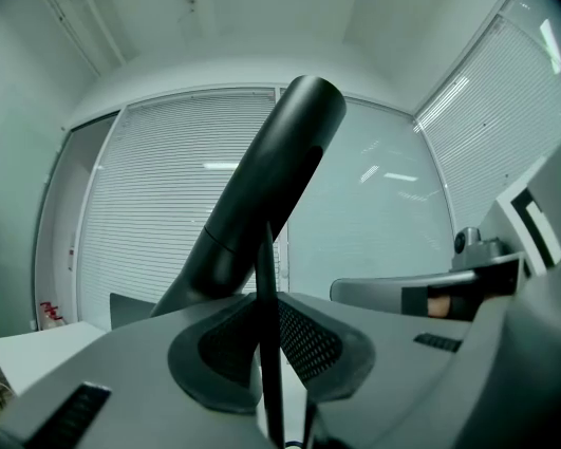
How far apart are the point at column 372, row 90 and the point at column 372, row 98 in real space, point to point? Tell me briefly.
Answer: The distance is about 16 centimetres.
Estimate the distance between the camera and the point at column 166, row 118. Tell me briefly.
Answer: 77 centimetres, roughly.
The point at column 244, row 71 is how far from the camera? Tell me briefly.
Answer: Close to 91 centimetres.
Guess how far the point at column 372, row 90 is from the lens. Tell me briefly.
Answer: It's 105 centimetres away.
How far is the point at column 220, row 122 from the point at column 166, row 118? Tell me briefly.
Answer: They're about 40 centimetres apart.
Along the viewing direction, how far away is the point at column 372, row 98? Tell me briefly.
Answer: I'd estimate 101 centimetres.
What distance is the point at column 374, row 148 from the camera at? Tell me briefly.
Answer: 91 centimetres.
